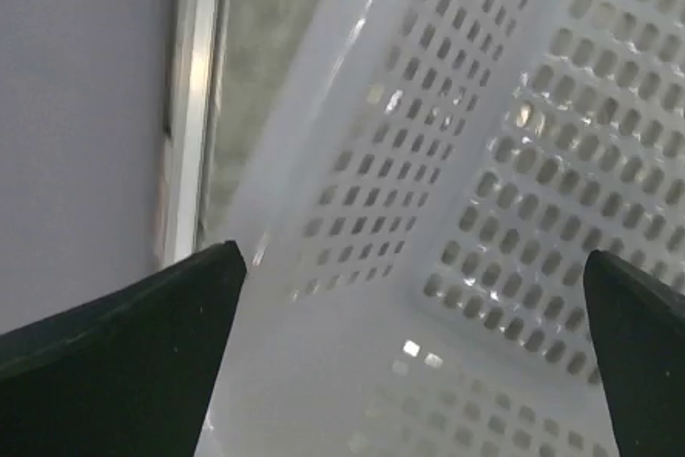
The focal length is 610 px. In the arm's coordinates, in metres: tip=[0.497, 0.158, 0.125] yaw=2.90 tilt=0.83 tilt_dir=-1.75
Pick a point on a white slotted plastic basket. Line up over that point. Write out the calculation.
White slotted plastic basket: at (633, 37)
Spot straight below the gripper: (439, 220)
Gap right in the image ≈ 0.077 m
Gap up in the image ≈ 0.075 m
Image right, in the arm's axes = (cos(yaw), sin(yaw)) = (cos(2.90), sin(2.90)) = (-0.971, 0.239)
Image up, in the arm's axes = (-sin(yaw), cos(yaw)) = (-0.239, -0.971)
Move = gap right × image right + gap up × image up = 0.077 × (-0.971, 0.239) + 0.075 × (-0.239, -0.971) = (-0.093, -0.054) m
Goal = tip + move = (0.497, 0.158) + (-0.093, -0.054) = (0.404, 0.104) m
Length of the move = √((-0.093)² + (-0.054)²) = 0.108 m
Lined up already (within 0.02 m)? 0.108 ≥ 0.02, so no
